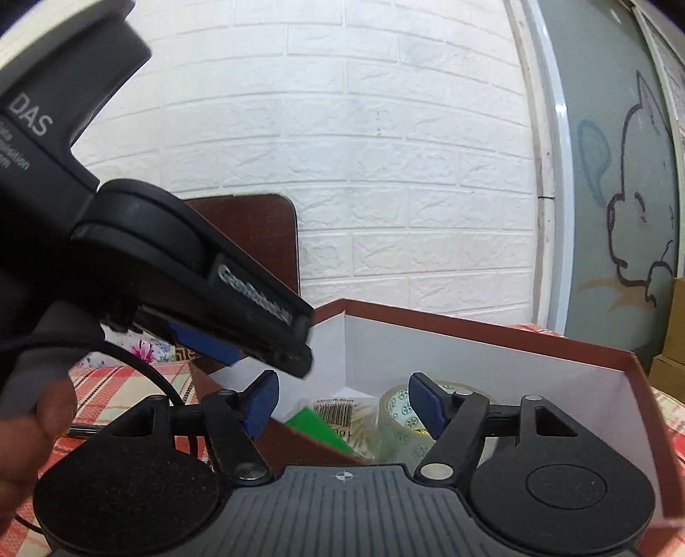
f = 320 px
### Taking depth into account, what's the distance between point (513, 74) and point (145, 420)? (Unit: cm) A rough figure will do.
77 centimeters.

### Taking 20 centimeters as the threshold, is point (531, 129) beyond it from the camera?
Yes.

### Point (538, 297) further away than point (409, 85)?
Yes.

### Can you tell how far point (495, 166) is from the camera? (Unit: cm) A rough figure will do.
51 centimeters.

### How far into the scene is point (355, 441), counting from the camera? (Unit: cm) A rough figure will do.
23 centimeters.

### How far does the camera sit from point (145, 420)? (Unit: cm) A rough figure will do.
7 centimeters.

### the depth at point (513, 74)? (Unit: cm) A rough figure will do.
47 centimeters.

